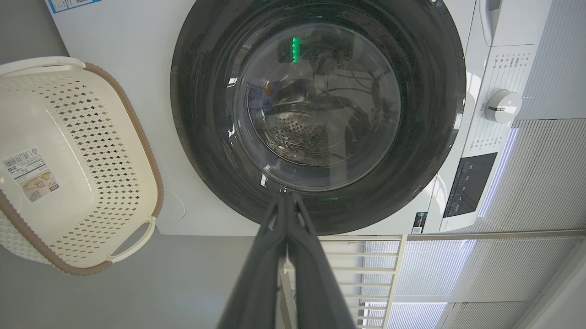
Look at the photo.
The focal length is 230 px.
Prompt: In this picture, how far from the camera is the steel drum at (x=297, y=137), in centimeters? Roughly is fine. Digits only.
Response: 42

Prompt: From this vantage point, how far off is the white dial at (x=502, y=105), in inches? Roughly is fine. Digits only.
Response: 13

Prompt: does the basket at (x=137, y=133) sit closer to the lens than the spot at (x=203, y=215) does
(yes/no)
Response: yes

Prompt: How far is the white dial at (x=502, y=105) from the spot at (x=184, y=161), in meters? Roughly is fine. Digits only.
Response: 0.55

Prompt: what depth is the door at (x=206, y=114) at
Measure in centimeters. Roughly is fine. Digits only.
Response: 35

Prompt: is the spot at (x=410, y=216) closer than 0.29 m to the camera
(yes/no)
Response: no

